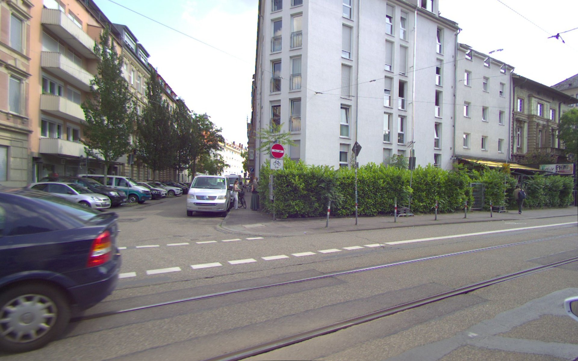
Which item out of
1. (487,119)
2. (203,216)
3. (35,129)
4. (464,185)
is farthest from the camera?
(487,119)

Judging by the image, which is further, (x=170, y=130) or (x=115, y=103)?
(x=170, y=130)

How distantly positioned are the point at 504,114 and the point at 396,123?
677 inches

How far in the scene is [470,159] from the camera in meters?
25.0

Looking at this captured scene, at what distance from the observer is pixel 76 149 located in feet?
74.1

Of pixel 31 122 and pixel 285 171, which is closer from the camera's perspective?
pixel 285 171

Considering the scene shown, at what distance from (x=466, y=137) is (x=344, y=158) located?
15.3 m

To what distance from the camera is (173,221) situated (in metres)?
3.21

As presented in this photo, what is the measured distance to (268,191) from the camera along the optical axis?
1301cm

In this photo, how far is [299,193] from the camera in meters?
12.3

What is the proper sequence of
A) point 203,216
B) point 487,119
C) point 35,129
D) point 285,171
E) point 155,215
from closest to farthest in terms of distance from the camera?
point 155,215, point 285,171, point 203,216, point 35,129, point 487,119

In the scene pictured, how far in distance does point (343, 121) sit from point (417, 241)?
1470cm

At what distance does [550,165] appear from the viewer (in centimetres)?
2909

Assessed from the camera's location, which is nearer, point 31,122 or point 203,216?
point 203,216

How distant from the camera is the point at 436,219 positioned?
12902 millimetres

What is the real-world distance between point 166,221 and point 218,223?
794 cm

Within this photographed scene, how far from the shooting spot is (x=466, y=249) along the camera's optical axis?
6.67m

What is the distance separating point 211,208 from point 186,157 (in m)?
29.9

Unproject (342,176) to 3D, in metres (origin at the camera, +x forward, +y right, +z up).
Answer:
(13.41, 2.30, 0.25)

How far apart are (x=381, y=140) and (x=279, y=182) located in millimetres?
13567

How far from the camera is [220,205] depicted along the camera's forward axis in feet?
45.0

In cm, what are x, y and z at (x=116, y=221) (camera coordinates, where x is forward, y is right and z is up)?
(298, -176, -38)

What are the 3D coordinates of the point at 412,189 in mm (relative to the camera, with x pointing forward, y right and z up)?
(15716, 6451, -350)
